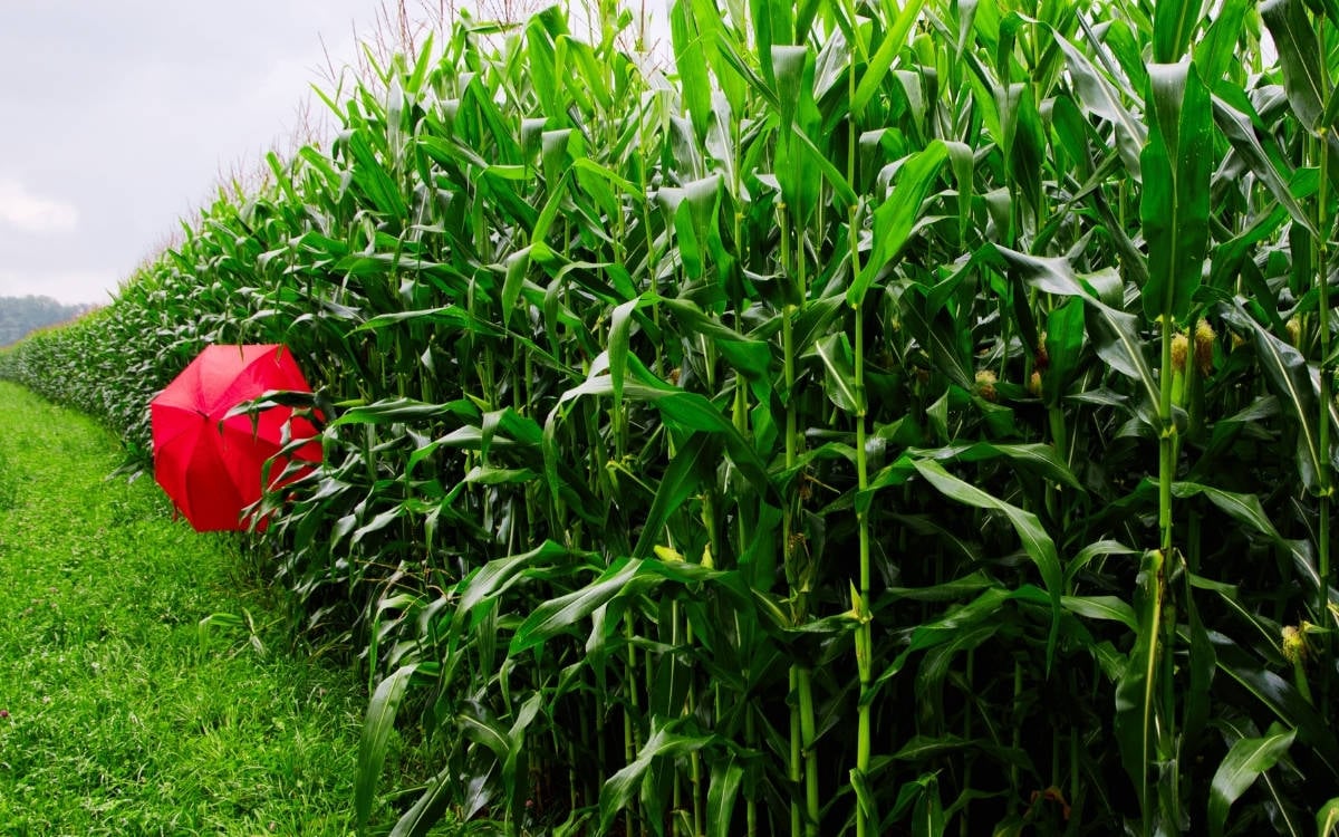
Input: Please compute the straight-line distance between the green corn leaf at pixel x=1174, y=188 and the point at x=722, y=625.
a. 1.39 m
b. 0.91 m
Output: a
Input: how far away is the green corn leaf at pixel x=1174, y=188 from the camera in this shot
a. 2.04 m
b. 1.24 m
c. 0.75 m
Output: a
Input: The point at x=1155, y=201 or the point at x=722, y=625: which one is nearer the camera?
a. the point at x=1155, y=201
b. the point at x=722, y=625
Output: a
Input: Depth to the point at x=1235, y=684, please.
a. 2.23 m
b. 1.27 m
c. 3.93 m
Output: a
